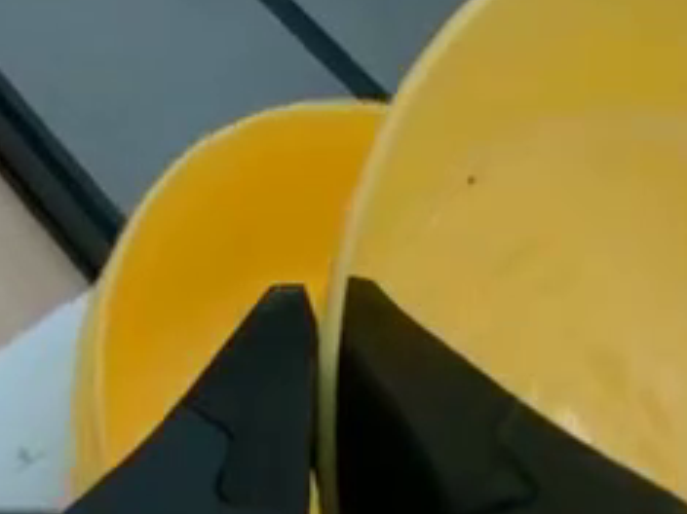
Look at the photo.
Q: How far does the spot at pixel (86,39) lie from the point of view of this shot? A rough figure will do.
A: It's about 60 inches away.
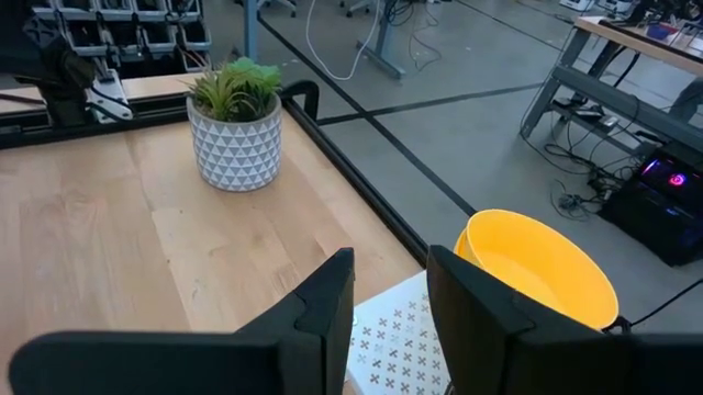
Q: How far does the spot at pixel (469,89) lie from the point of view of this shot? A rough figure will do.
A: It's about 122 inches away.
